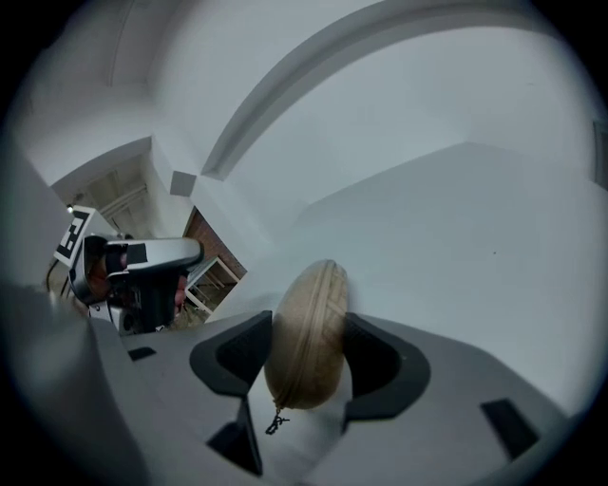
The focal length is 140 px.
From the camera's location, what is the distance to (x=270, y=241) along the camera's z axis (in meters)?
1.497

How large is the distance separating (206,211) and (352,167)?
4.663 feet

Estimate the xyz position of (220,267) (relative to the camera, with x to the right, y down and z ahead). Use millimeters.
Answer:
(-1725, 488, 2678)

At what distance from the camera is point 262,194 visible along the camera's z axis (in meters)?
1.150

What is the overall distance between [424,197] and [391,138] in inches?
20.23

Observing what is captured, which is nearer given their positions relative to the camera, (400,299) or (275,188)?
(400,299)

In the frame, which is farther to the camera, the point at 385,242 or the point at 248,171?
the point at 248,171

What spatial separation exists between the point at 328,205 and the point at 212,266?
3161mm

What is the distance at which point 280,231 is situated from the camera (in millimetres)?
1331

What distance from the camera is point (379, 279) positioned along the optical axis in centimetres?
22.3

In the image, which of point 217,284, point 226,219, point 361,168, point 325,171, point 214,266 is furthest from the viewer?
point 217,284

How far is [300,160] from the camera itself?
85.9cm

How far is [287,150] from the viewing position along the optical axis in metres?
0.845

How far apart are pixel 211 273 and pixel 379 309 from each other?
401.5 cm

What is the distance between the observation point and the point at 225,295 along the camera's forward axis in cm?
286.0

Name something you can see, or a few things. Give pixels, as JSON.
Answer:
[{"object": "tan glasses case", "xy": [309, 313]}, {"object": "desk", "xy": [457, 219]}]

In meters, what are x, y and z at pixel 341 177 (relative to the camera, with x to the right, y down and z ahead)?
(0.222, -0.409, 0.825)

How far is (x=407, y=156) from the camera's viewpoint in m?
0.600
